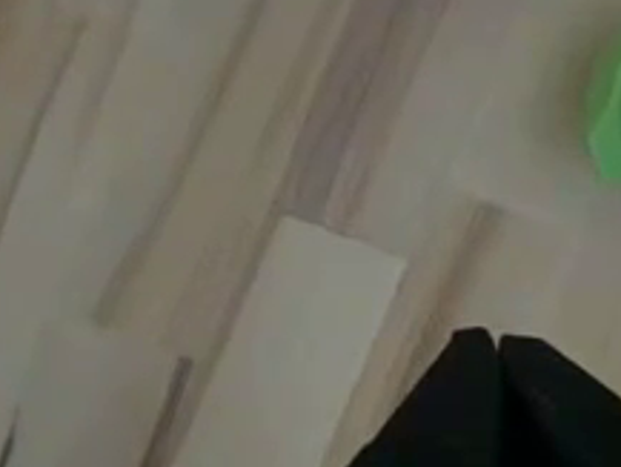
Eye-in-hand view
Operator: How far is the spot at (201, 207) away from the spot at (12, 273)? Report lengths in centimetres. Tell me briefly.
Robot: Straight-line distance, the spot at (201, 207) to the spot at (12, 273): 5.6 cm.
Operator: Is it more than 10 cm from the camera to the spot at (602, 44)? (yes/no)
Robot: Yes.
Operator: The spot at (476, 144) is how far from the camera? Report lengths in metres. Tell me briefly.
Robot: The spot at (476, 144) is at a depth of 0.278 m.
